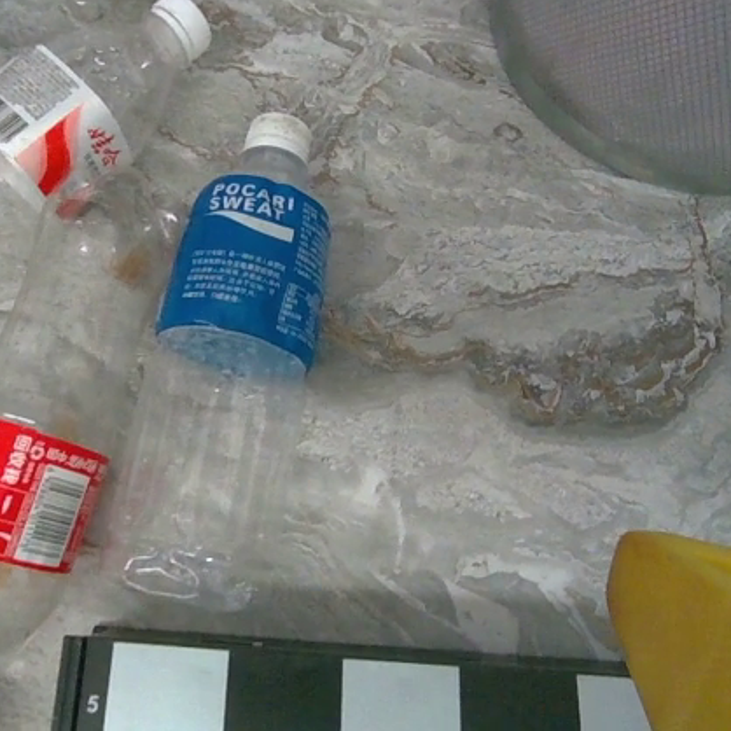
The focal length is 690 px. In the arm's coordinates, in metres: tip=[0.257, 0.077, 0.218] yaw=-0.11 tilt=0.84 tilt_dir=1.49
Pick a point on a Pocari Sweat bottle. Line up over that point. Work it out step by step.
Pocari Sweat bottle: pixel (240, 294)
Where the gripper would land: (295, 587)
Offset right in the picture ≈ -0.016 m
Offset up in the picture ≈ 0.103 m
Picture right, in the arm's axes = (cos(yaw), sin(yaw)) = (cos(-0.11), sin(-0.11)) = (0.994, -0.110)
Picture up, in the arm's axes = (-sin(yaw), cos(yaw)) = (0.110, 0.994)
Move = offset right × picture right + offset up × picture up = -0.016 × (0.994, -0.110) + 0.103 × (0.110, 0.994) = (-0.005, 0.104) m
New position = tip + move = (0.257, 0.077) + (-0.005, 0.104) = (0.252, 0.181) m
Length of the move = √((-0.005)² + 0.104²) = 0.104 m
Lined up before moving (within 0.02 m)? 0.104 ≥ 0.02, so no
